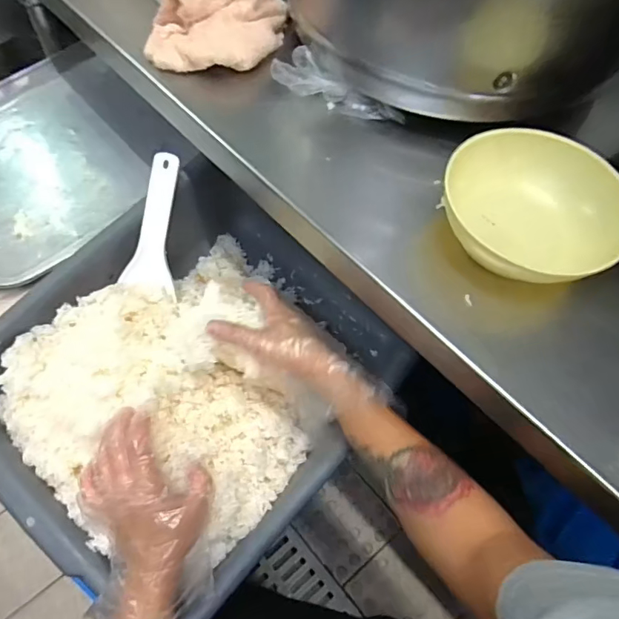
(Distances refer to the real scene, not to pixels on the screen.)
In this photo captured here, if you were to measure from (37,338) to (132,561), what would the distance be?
267 mm

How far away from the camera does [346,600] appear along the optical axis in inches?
39.58

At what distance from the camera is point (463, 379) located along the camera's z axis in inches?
15.35

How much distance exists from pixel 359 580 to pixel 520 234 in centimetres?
89.0

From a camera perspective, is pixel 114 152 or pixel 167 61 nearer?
pixel 167 61

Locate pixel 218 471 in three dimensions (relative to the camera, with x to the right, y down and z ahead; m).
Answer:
(-0.095, 0.169, 0.473)

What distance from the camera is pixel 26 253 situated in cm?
63.1

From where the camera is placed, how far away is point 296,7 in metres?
0.522

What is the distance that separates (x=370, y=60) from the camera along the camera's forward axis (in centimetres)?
51.0

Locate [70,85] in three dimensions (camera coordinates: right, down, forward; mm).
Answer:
(-394, -360, 797)

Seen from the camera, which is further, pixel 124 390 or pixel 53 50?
pixel 53 50

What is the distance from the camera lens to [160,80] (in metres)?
0.537

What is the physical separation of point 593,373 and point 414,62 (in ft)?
1.095

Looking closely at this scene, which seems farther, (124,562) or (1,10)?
(1,10)

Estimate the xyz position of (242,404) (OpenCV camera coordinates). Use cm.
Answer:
(-7.8, 11.2, 53.4)

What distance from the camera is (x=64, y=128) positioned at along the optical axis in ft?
2.467

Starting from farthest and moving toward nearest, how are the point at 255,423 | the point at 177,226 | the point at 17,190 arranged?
the point at 17,190, the point at 177,226, the point at 255,423

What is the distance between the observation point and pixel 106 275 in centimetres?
57.8

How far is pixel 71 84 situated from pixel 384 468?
0.781 meters

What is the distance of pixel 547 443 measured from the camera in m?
0.355

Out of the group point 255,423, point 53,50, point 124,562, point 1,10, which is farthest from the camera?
point 1,10

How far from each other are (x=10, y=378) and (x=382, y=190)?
473 millimetres

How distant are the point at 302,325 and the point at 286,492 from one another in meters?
0.176
